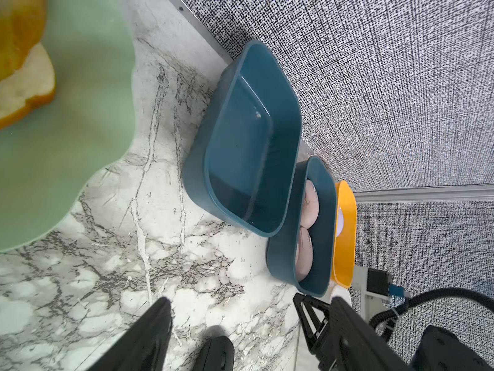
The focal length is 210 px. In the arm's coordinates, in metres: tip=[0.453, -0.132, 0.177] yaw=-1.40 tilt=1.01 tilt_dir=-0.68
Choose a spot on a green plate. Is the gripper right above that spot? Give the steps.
Green plate: at (16, 176)
Where the gripper would land: (116, 260)
Error right in the picture ≈ -0.070 m
Error up in the picture ≈ 0.063 m
Picture right, in the arm's axes = (cos(yaw), sin(yaw)) = (cos(-1.40), sin(-1.40)) = (0.170, -0.985)
Picture up, in the arm's axes = (-sin(yaw), cos(yaw)) = (0.985, 0.170)
Move = error right × picture right + error up × picture up = -0.070 × (0.170, -0.985) + 0.063 × (0.985, 0.170) = (0.050, 0.080) m
Target = tip + move = (0.453, -0.132) + (0.050, 0.080) = (0.503, -0.052) m
Distance to move = √(0.050² + 0.080²) = 0.094 m
Lined up (within 0.02 m)? 0.094 ≥ 0.02, so no
